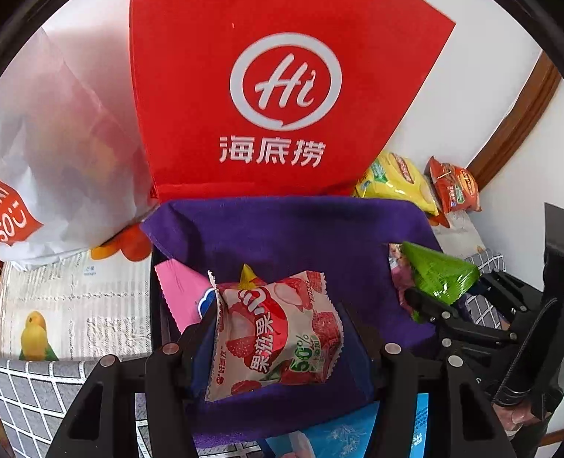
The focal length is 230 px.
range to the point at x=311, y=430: 0.103 metres
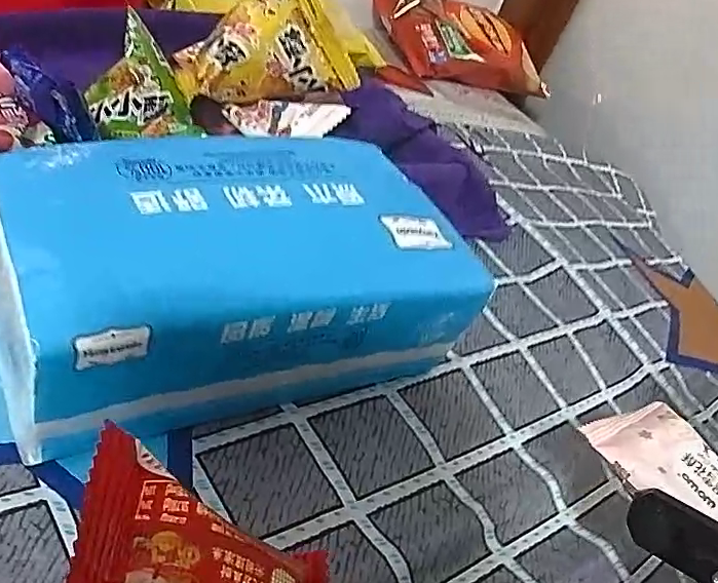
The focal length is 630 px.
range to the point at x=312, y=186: 0.206 metres
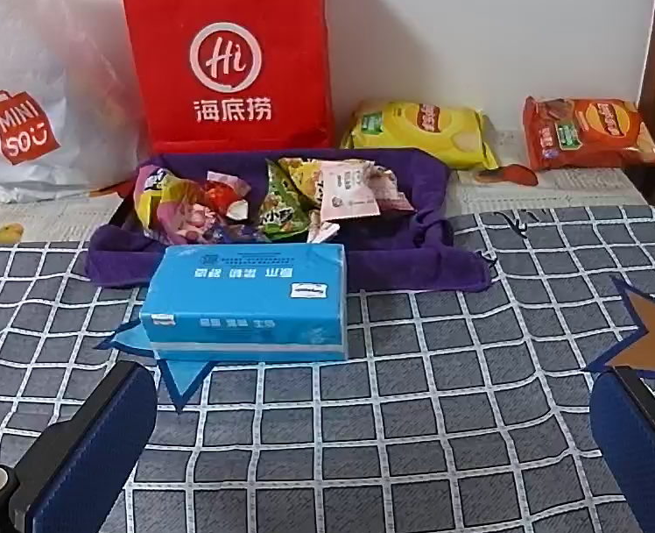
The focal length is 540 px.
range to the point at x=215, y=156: 0.631 metres
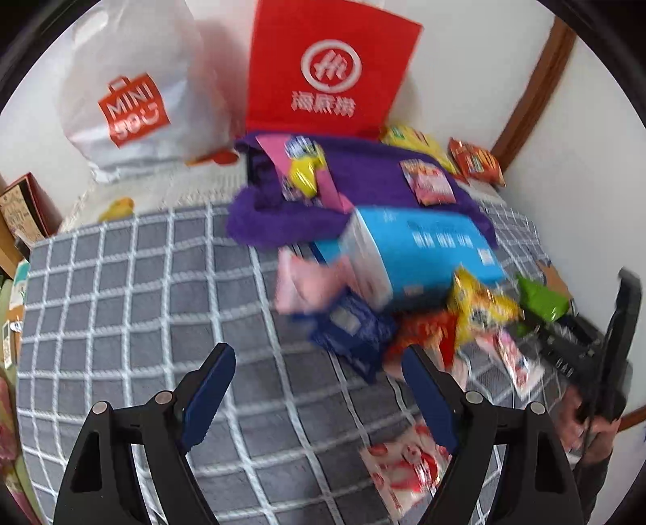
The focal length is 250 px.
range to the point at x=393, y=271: 0.174 metres
